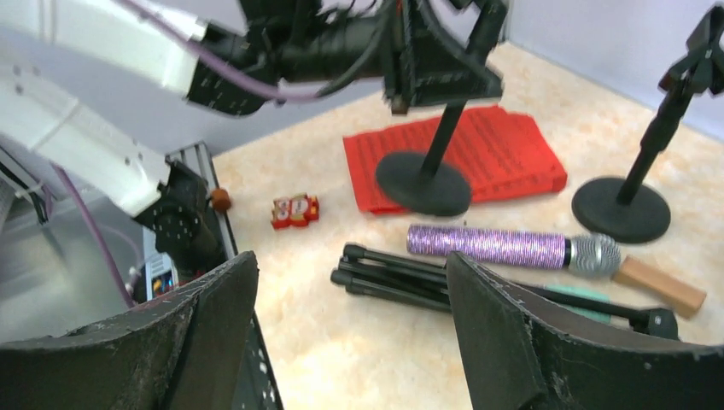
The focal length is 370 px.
How far away does point (537, 279) sit from the point where this was shot (m)? Return JSON.

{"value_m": 0.44}

How far off is point (70, 67) from whoever took this picture (m)? Return JSON.

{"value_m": 0.58}

From this vantage point, how far off is point (170, 49) (m)? Return JSON.

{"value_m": 0.31}

Please identify which of point (636, 74) and point (687, 183) is nearest the camera. Return JSON.

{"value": "point (687, 183)"}

Let me know the depth of point (246, 172). [m] Return JSON.

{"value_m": 0.66}

What's the camera's distance to point (264, 220) (m)? Return JSON.

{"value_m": 0.57}

Q: distance between point (70, 67) and point (687, 183) (m)? Return JSON.

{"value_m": 0.93}

